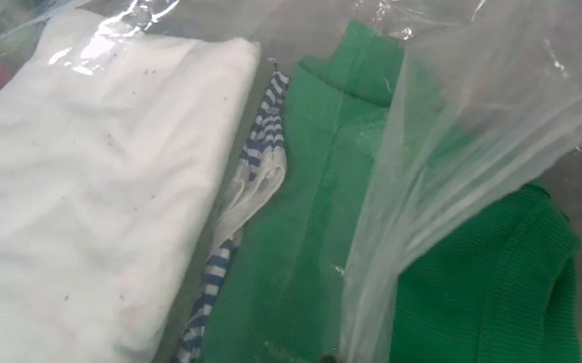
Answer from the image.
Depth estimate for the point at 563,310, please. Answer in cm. 18.1 cm
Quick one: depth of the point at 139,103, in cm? 25.4 cm
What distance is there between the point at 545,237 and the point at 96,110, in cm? 24.1 cm
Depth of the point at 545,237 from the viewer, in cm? 18.4 cm
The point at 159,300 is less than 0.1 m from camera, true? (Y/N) N
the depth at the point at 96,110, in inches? 10.4 in
